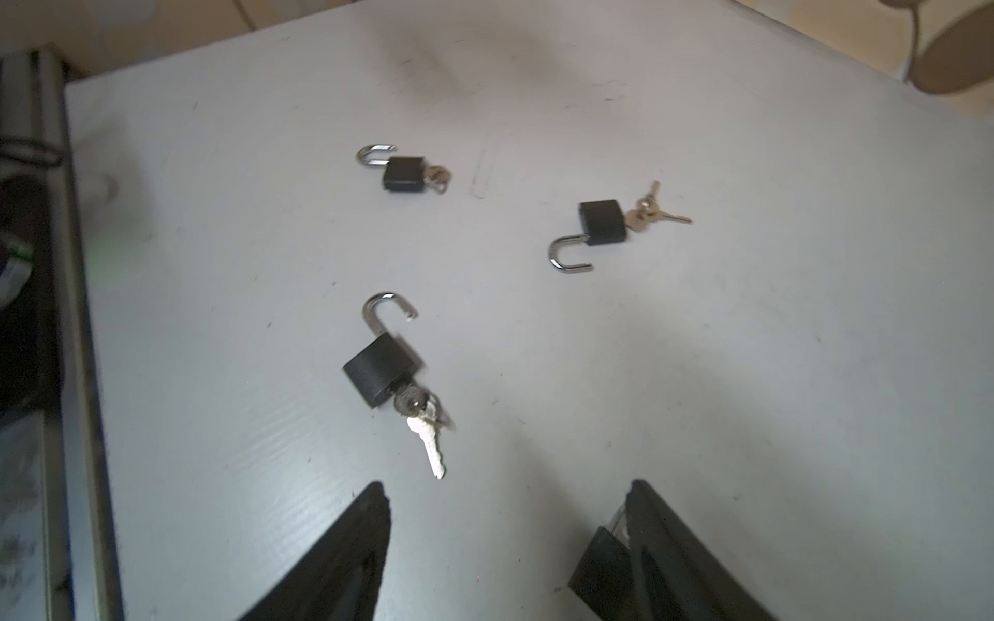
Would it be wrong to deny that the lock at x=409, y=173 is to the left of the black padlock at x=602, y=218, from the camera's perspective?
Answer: yes
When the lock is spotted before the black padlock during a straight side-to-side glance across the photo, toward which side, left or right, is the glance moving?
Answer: right
